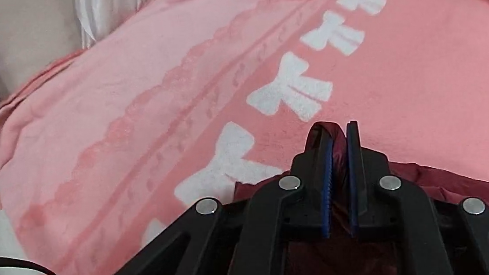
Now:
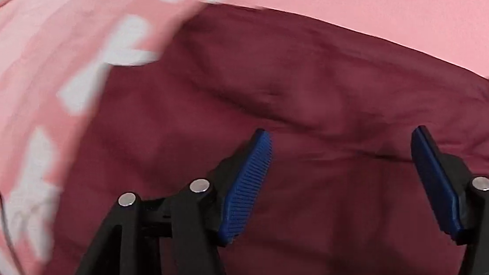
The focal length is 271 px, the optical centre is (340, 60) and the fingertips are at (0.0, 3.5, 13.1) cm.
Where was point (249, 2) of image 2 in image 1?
[333, 118]
